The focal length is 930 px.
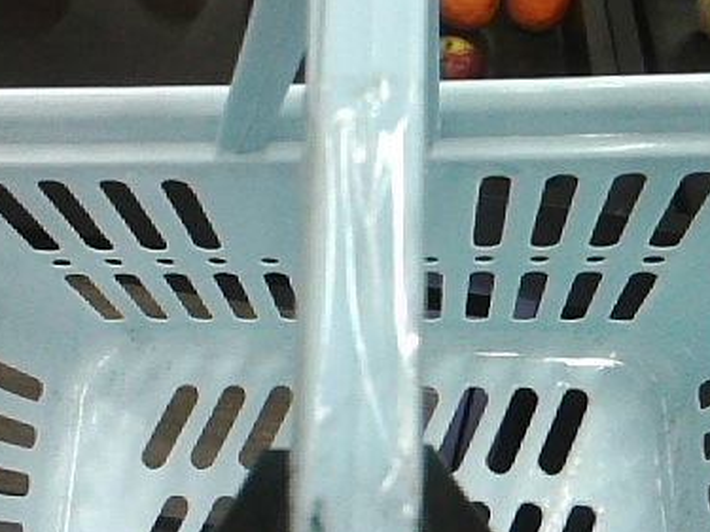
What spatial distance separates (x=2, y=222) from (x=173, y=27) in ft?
2.59

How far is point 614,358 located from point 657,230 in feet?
0.25

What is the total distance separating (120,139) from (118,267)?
78 mm

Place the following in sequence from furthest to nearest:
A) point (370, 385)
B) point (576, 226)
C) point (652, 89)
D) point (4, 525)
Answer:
point (4, 525) → point (576, 226) → point (652, 89) → point (370, 385)

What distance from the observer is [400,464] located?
91mm

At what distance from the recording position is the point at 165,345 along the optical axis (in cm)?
34.1

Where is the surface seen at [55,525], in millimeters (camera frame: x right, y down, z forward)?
(-102, 89, 321)

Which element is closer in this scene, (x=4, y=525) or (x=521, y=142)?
(x=521, y=142)

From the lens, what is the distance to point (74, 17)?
1.00 metres

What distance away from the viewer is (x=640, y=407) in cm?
32.6

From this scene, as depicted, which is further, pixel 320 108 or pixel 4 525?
pixel 4 525

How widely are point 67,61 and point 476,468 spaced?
0.75m

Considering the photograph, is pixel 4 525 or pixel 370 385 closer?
pixel 370 385

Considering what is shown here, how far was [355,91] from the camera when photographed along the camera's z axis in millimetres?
98

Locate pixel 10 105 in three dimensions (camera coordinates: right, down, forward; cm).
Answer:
(-8.0, -3.7, 21.8)

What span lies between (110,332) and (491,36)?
80.0 cm

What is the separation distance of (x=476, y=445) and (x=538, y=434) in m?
0.02

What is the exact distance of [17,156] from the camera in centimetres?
22.8

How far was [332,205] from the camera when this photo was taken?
0.10m

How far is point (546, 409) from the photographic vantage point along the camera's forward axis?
326 mm

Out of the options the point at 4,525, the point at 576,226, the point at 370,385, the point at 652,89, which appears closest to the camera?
the point at 370,385

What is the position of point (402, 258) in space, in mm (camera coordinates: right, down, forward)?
(5, -1, 95)

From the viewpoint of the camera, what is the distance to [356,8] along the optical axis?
0.10 meters
